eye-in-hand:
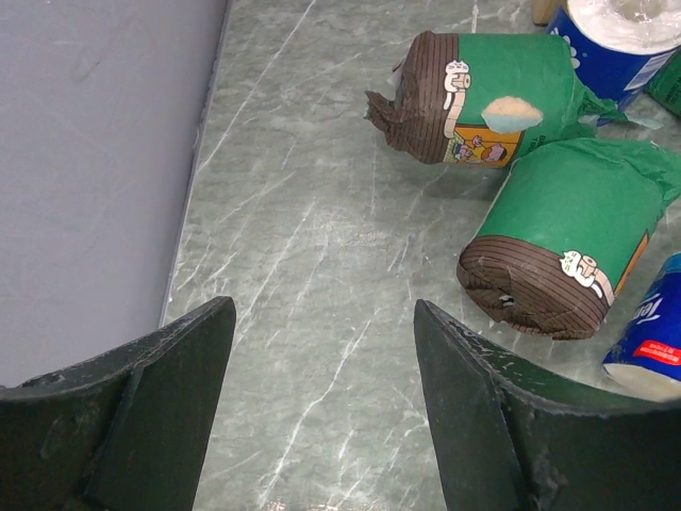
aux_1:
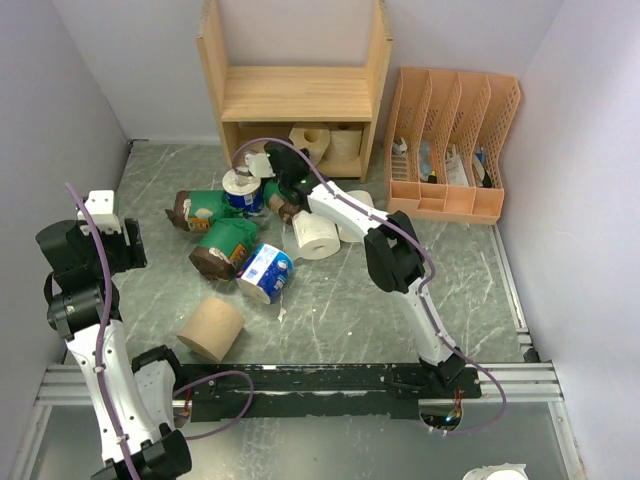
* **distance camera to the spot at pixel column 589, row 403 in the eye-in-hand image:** 2.5 inches
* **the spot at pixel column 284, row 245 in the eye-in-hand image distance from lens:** 16.1 inches
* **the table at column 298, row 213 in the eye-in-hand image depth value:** 16.4 inches
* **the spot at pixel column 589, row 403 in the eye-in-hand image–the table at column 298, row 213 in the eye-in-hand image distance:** 14.5 inches
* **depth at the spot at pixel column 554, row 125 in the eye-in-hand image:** 12.7 inches
